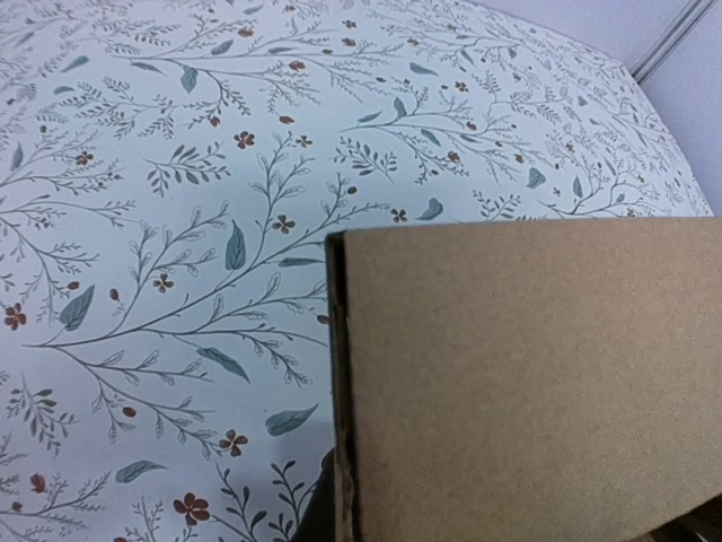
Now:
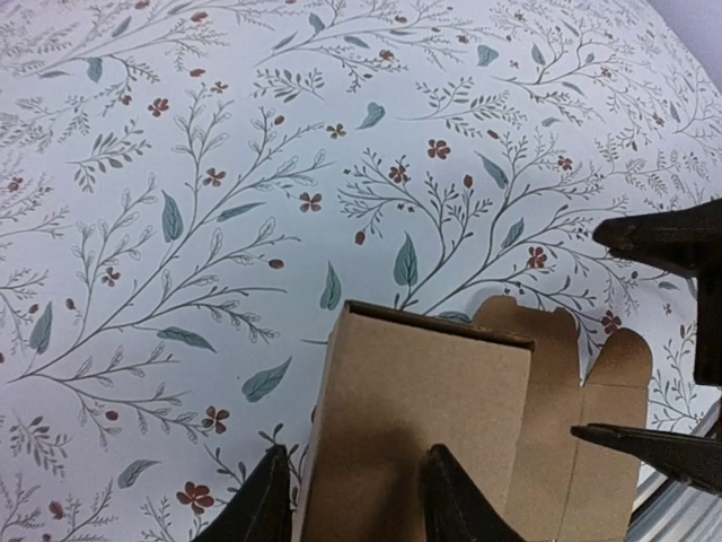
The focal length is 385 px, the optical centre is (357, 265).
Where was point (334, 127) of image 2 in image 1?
[398, 211]
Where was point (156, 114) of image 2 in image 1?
[241, 146]
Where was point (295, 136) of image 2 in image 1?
[363, 209]
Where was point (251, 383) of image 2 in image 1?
[275, 418]
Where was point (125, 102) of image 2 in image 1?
[213, 123]
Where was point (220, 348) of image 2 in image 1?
[255, 380]
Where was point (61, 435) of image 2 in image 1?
[68, 414]
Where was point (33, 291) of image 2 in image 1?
[77, 269]
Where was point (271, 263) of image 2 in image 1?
[319, 317]
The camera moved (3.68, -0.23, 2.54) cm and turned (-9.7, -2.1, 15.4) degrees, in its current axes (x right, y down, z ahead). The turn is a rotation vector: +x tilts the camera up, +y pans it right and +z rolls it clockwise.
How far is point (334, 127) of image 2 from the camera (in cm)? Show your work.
Match in image 1: (398, 211)
Lens distortion: small
Without the rotation = (398, 211) rotated by (9.7, 2.1, -15.4) degrees = (389, 131)
Shift in x = 389 - 334 = 55 px
Pixels from centre = 389 - 357 = 32 px
Depth = (focal length * move right - pixels from centre * move ahead) / shift = (385 * 3.68 - 32 * 2.54) / 55 = (1416.8 - 81.28) / 55 = 1335.52 / 55 = 24.3 cm
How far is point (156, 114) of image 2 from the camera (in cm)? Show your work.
Match in image 1: (241, 146)
Lens distortion: too large to triangulate
Depth ≈ 23.1 cm
